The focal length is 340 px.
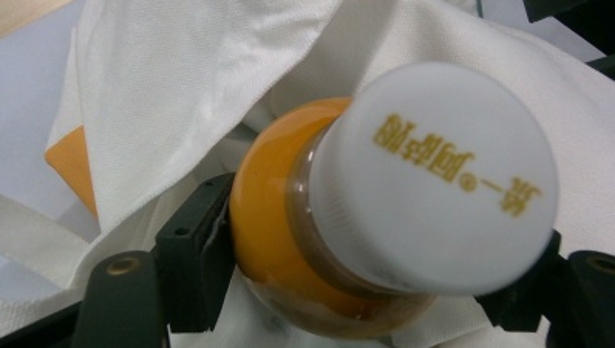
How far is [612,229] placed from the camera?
0.372 feet

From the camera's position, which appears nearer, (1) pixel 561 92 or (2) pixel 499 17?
(1) pixel 561 92

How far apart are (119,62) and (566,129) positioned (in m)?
0.164

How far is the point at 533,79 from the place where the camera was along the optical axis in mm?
127

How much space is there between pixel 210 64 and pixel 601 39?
1.076ft

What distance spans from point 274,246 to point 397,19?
0.114 metres

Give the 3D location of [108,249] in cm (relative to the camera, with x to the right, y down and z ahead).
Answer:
(-5.5, 2.1, 9.2)

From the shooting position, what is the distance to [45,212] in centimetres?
18.8

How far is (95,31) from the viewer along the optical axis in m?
0.131

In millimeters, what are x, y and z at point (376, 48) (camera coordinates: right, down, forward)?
(30, -54, 144)

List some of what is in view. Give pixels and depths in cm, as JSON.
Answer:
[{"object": "bag cloth", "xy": [198, 75], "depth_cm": 11.6}, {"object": "orange juice bottle", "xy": [275, 214], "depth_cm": 6.9}, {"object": "white cap", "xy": [438, 183], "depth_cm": 4.4}]

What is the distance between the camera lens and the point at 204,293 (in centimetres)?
6.9

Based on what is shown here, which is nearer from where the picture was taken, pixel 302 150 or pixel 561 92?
pixel 302 150

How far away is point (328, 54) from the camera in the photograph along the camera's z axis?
0.148 metres

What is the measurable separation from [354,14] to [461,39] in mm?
44

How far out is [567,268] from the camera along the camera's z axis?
65 mm

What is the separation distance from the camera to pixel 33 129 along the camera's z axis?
0.203 m

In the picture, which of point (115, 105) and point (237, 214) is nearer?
point (237, 214)
